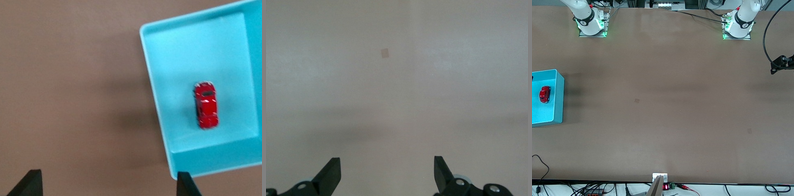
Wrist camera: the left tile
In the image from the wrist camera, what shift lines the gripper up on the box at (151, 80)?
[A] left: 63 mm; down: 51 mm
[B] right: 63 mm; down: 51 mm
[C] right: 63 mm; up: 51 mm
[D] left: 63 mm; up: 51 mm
[C] right: 63 mm; up: 51 mm
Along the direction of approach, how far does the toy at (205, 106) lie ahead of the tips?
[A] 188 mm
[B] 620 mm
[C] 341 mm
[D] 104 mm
[C] 341 mm
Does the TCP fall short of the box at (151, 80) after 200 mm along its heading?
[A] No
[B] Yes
[B] Yes
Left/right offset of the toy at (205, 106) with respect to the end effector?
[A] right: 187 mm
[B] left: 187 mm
[A] right: 187 mm
